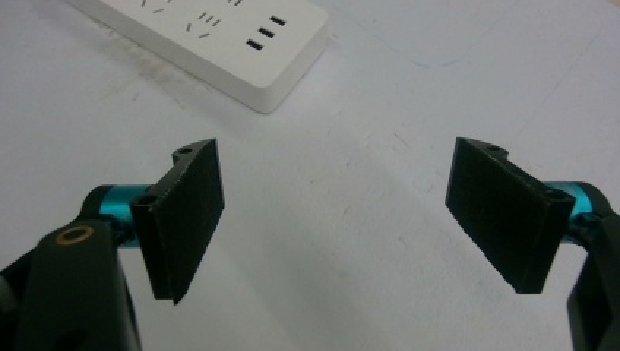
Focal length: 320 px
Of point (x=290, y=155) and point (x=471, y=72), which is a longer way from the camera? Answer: point (x=471, y=72)
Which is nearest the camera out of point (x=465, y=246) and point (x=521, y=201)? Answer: point (x=521, y=201)
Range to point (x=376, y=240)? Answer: 197 mm
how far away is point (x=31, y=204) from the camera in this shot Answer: 197 mm
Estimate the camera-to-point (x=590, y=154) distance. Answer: 229 mm
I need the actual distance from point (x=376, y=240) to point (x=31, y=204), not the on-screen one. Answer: 216 mm
